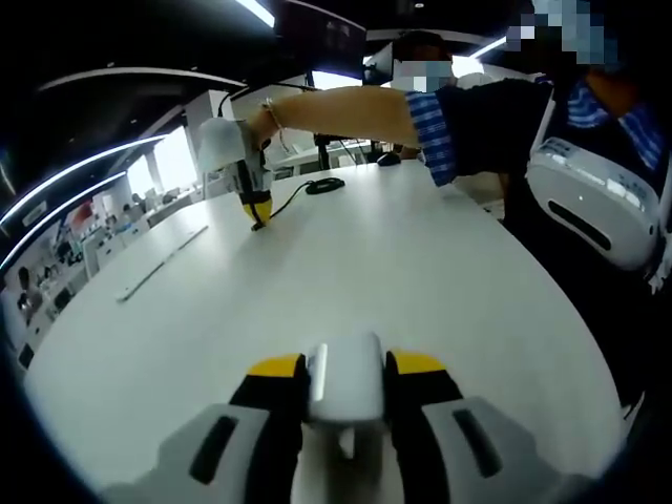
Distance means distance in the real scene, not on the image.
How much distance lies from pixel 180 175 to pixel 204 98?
2335 mm

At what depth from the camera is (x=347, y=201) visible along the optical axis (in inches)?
16.47

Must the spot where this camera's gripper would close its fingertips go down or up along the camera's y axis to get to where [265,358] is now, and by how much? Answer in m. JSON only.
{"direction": "down", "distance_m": 0.025}

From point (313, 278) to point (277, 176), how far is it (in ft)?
9.10

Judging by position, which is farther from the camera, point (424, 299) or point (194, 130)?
point (194, 130)

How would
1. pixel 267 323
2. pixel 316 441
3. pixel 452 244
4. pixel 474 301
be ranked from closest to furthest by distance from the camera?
pixel 316 441 → pixel 474 301 → pixel 267 323 → pixel 452 244

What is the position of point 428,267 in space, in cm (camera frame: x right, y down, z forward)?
(8.1, 1.5, 19.5)

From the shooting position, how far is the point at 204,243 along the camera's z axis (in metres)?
0.38

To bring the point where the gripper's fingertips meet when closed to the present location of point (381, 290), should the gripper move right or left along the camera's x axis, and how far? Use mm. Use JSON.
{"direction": "right", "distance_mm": 36}

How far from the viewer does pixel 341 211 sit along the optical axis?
36.8cm

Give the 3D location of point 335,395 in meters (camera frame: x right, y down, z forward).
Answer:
(-0.002, 0.057, 0.075)

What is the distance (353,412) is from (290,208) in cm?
42.0

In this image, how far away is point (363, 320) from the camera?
0.512 ft

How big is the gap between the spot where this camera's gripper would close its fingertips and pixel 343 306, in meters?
0.05

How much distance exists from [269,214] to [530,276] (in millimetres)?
376

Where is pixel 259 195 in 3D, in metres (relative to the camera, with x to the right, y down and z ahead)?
(-0.132, -0.090, 0.334)

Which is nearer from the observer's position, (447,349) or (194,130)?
(447,349)

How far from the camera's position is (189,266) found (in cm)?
29.9

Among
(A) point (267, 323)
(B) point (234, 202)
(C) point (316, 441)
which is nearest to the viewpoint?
(C) point (316, 441)

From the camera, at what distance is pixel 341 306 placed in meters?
0.17

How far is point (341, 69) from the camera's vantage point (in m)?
0.88

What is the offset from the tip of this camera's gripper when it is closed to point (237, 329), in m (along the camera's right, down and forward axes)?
(-0.086, 0.016, 0.042)

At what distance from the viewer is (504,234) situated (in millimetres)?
216

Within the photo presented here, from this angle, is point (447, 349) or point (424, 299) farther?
point (424, 299)

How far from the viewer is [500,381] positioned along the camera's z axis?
0.282ft

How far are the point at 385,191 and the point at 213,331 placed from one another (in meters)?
0.38

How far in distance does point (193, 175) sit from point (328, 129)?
5.87 m
